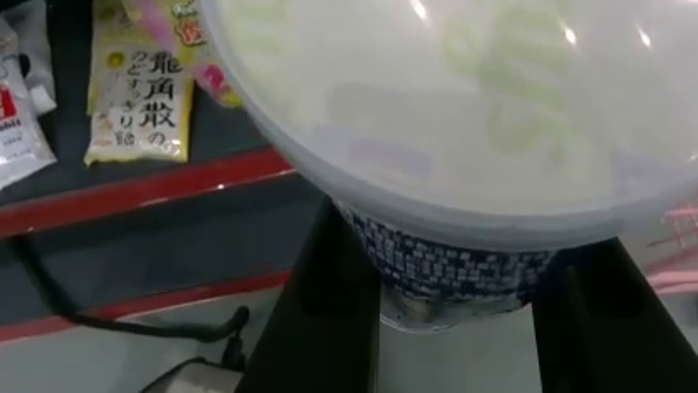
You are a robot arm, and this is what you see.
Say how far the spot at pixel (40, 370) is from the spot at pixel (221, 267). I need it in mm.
439 millimeters
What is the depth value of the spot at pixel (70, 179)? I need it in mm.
730 millimeters
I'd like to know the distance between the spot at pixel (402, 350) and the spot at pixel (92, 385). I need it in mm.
624 millimeters
